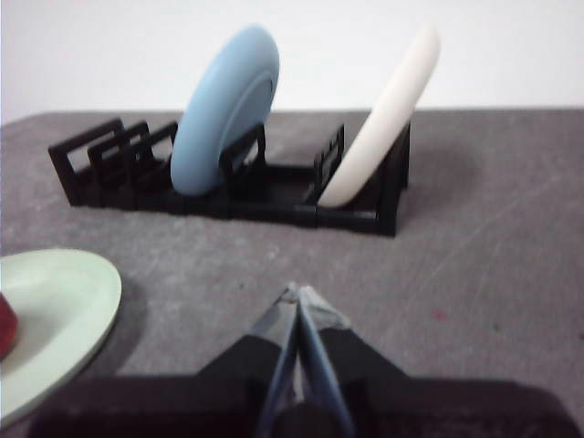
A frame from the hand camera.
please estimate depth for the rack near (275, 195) 19.1 inches
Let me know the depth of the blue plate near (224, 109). 14.4 inches
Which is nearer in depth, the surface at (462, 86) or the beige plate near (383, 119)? the beige plate near (383, 119)
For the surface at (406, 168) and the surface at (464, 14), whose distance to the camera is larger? the surface at (464, 14)
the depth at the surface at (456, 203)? 17.3 inches
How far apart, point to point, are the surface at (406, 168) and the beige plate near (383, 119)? 7.1 inches
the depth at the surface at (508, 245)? 14.4 inches
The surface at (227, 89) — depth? 14.2 inches
